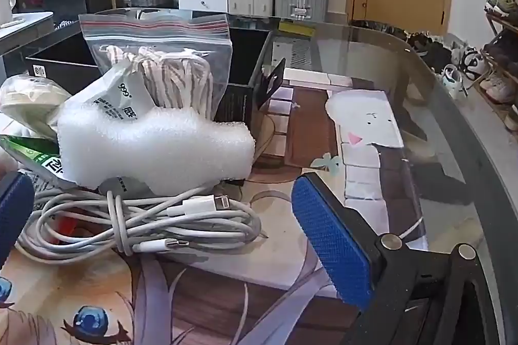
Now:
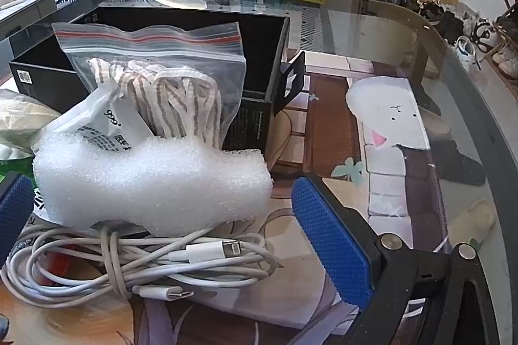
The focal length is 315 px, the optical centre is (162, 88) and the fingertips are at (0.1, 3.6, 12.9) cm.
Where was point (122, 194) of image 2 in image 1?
[130, 153]
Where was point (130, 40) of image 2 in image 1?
[143, 27]
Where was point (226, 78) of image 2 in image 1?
[217, 62]
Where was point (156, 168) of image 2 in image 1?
[158, 132]
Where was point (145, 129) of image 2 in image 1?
[150, 101]
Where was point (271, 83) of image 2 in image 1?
[254, 75]
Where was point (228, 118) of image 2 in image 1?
[218, 95]
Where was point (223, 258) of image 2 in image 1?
[214, 211]
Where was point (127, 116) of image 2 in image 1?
[137, 89]
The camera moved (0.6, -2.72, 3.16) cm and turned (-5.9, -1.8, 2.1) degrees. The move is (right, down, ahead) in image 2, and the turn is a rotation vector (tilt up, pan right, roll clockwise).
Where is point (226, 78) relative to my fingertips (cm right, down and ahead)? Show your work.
In image 1: (217, 62)
Lens distortion: small
Without the rotation = (217, 62) rotated by (5.9, 1.8, -2.1) degrees = (227, 26)
Disparity in y = 26 - 78 = -52 px
Pixels from centre = 26 - 88 = -62 px
Depth = (focal length × move down - pixels from centre × move ahead) / disparity = (315 × (-2.72) - (-62) × 3.16) / (-52) = (-856.8 - (-195.92)) / (-52) = -660.88 / (-52) = 12.7 cm
Right of the camera = (x - centre x) × depth / focal length = (226 - 162) × 12.7 / 315 = 2.6 cm
Down from the camera = (y - centre y) × depth / focal length = (78 - 88) × 12.7 / 315 = -0.4 cm
From the fingertips = (right, down, depth) - fingertips = (2.6, -0.4, 12.7) - (0.1, 3.6, 12.9) = (2.5, -4.0, -0.2) cm
Is that point where the fingertips would close? no
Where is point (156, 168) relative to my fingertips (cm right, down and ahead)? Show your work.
In image 1: (158, 132)
Lens distortion: small
Without the rotation = (158, 132) rotated by (5.9, 1.8, -2.1) degrees = (169, 99)
Disparity in y = 99 - 168 = -69 px
Pixels from centre = 99 - 88 = 11 px
Depth = (focal length × move down - pixels from centre × move ahead) / disparity = (315 × (-2.72) - 11 × 3.16) / (-69) = (-856.8 - 34.76) / (-69) = -891.56 / (-69) = 12.9 cm
Right of the camera = (x - centre x) × depth / focal length = (156 - 162) × 12.9 / 315 = -0.2 cm
Down from the camera = (y - centre y) × depth / focal length = (168 - 88) × 12.9 / 315 = 3.3 cm
From the fingertips = (right, down, depth) - fingertips = (-0.2, 3.3, 12.9) - (0.1, 3.6, 12.9) = (-0.3, -0.3, 0.0) cm
Is that point where the fingertips would close? yes
